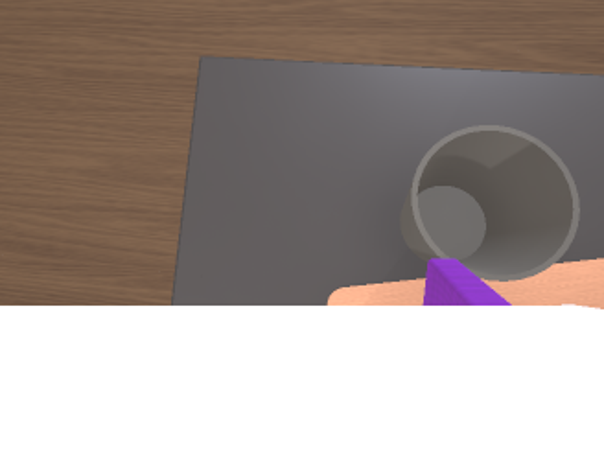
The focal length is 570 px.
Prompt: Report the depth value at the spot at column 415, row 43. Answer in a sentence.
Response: Relative to the camera, the spot at column 415, row 43 sits at a depth of 1.35 metres.

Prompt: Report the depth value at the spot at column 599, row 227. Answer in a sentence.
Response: Relative to the camera, the spot at column 599, row 227 sits at a depth of 0.40 metres.

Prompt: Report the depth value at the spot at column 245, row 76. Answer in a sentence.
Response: Relative to the camera, the spot at column 245, row 76 sits at a depth of 0.41 metres.

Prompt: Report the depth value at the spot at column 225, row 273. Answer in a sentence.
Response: Relative to the camera, the spot at column 225, row 273 sits at a depth of 0.39 metres.

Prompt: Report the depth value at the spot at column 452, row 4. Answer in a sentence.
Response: Relative to the camera, the spot at column 452, row 4 sits at a depth of 1.36 metres.

